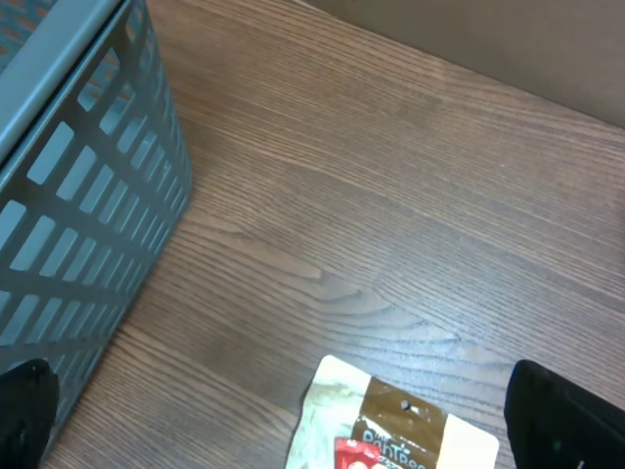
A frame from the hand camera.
distance to the spot at pixel (322, 51) minus distance to the spot at pixel (251, 427) (meters): 0.095
the spot at pixel (277, 384) camera range (meters): 0.365
measured depth of the spot at pixel (554, 242) (meters): 0.409
distance the spot at pixel (569, 352) to the spot at pixel (229, 373) (meters): 0.297
lens-to-spot at pixel (229, 373) distance (meters): 0.365
direct distance the spot at pixel (554, 242)–the spot at pixel (251, 427) (meters): 0.320
